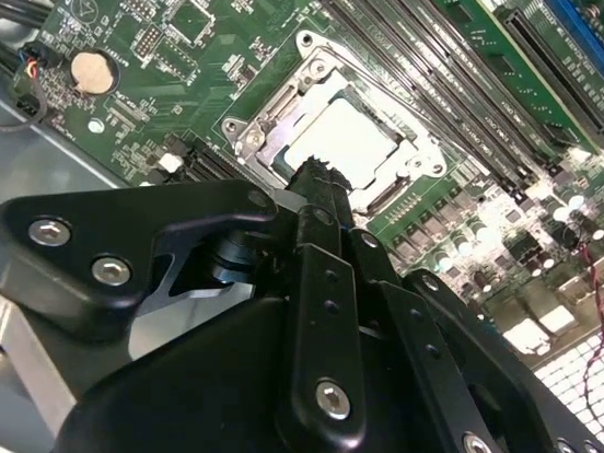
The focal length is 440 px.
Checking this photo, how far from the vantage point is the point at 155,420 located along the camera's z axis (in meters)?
0.055

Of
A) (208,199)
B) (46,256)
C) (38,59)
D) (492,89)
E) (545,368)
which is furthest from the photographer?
(545,368)

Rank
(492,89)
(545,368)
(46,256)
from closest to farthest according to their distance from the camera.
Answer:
1. (46,256)
2. (492,89)
3. (545,368)

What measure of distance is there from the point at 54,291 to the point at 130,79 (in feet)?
0.559

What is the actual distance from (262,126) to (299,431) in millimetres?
173

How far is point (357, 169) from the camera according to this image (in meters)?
0.221

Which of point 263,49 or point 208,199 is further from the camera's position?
point 263,49

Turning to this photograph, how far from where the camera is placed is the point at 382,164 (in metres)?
0.220

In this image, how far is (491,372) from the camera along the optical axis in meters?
0.097

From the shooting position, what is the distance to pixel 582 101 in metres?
0.204

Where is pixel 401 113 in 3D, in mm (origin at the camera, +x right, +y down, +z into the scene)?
(49, -56, 213)

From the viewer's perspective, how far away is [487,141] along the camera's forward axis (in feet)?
0.720

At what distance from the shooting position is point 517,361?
10.0 centimetres

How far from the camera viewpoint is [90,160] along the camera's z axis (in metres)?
0.225

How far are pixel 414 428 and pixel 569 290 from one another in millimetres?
220

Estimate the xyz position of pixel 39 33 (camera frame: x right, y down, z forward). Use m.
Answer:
(-0.124, -0.091, 0.196)

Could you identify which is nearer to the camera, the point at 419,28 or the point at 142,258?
the point at 142,258

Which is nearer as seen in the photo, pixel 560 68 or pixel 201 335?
pixel 201 335

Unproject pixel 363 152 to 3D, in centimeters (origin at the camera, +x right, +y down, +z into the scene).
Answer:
(3.1, -3.7, 21.6)

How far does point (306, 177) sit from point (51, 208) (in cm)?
9.2

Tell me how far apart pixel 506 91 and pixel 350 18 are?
0.269 feet

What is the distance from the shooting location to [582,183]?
9.12 inches

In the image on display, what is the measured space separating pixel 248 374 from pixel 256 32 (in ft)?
0.560
